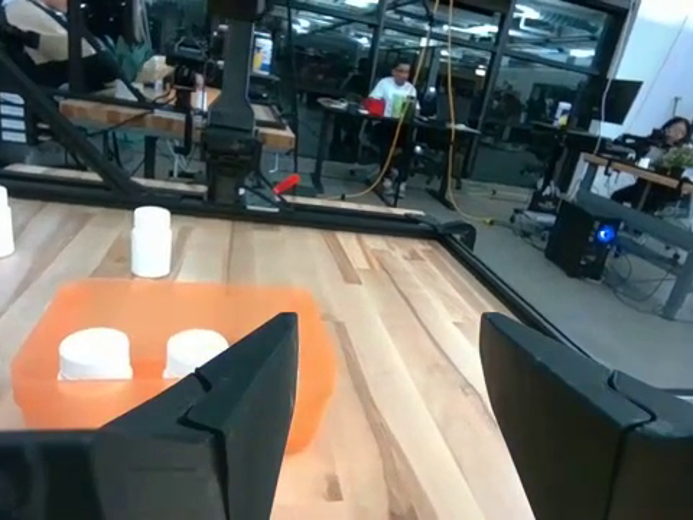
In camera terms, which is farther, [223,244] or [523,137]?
[523,137]

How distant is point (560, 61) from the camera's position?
4.16m

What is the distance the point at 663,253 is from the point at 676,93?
4.125ft

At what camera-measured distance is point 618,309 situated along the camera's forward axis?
3030mm

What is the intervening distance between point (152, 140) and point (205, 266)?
48.63 inches

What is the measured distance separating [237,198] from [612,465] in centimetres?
73.0

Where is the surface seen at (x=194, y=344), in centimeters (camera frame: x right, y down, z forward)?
(-9.3, 5.2, 28.8)

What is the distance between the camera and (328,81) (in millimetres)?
3883

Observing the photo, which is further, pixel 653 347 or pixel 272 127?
pixel 653 347

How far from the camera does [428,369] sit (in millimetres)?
442

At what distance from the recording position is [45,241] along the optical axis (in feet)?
1.83

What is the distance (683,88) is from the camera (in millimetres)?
3515

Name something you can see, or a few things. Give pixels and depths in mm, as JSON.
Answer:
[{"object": "basket", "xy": [149, 314], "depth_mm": 369}]

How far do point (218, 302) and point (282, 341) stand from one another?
0.31 meters

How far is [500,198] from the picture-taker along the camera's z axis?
16.470 feet

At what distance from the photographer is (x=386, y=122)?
365.9 cm

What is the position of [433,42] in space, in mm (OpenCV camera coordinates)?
(761, -1891, 4059)
